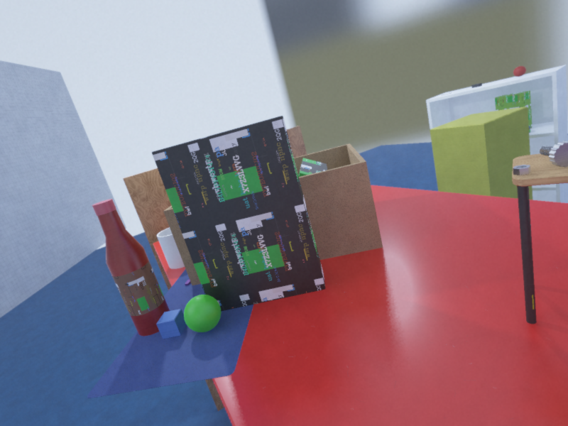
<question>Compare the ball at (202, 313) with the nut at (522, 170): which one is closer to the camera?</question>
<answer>The nut.</answer>
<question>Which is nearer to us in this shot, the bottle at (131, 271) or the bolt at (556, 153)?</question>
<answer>The bolt.</answer>
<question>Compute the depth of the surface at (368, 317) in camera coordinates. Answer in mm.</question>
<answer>Approximately 449 mm.</answer>
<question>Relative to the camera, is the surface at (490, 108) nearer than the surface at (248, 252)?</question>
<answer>No.</answer>
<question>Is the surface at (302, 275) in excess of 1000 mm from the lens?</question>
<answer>No.</answer>
